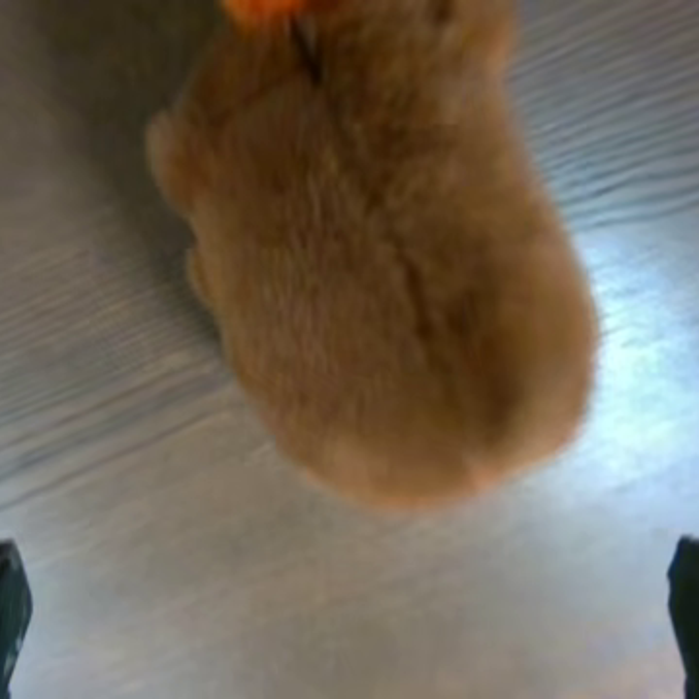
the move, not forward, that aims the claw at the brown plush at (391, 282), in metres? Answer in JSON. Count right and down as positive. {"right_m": 0.009, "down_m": -0.039}
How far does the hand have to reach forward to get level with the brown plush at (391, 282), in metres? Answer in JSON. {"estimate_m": 0.024}
